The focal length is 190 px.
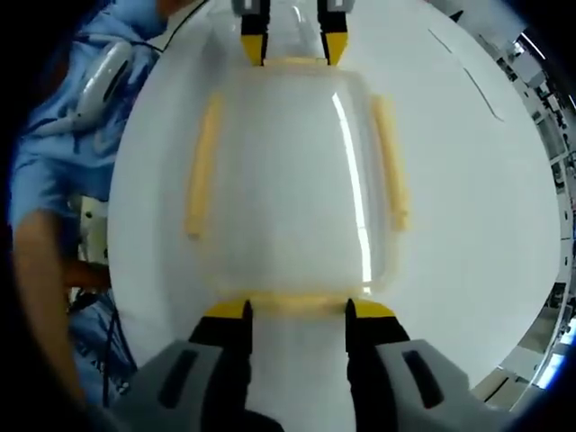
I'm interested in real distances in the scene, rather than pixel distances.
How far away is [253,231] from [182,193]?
69 millimetres

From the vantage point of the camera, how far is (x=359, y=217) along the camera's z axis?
0.416 ft

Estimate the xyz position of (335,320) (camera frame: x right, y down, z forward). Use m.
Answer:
(0.026, 0.071, 0.117)

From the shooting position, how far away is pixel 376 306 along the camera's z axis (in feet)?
0.292

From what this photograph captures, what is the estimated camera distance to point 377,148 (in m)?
0.134

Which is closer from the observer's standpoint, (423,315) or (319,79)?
(423,315)

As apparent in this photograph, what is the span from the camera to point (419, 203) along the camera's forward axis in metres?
0.128

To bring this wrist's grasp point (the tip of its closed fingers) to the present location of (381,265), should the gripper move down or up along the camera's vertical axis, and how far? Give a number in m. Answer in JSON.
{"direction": "up", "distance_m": 0.022}

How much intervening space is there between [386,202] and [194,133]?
16.9 centimetres

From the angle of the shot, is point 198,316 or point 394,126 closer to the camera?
point 198,316

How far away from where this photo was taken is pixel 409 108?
14.2 cm

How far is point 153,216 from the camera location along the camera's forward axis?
12.8 cm

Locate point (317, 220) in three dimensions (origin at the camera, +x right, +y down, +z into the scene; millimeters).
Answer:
(13, 2, 127)

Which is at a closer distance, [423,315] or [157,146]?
[423,315]

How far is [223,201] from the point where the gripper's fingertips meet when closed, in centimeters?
9.4

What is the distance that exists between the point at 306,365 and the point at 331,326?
40mm

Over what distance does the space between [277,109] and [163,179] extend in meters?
0.116

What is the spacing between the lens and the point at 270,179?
0.131m

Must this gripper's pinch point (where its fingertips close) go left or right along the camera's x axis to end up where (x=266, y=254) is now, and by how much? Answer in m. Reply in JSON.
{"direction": "left", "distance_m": 0.032}

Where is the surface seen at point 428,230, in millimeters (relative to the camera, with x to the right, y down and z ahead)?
(104, 10, 126)

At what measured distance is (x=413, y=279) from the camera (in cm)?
12.1

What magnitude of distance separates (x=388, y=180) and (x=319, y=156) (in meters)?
0.055

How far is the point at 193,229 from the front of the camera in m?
0.126

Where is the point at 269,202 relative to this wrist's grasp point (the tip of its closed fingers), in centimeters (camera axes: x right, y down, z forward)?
(-3.1, -6.7, 0.1)

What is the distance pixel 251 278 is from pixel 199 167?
9.4 centimetres
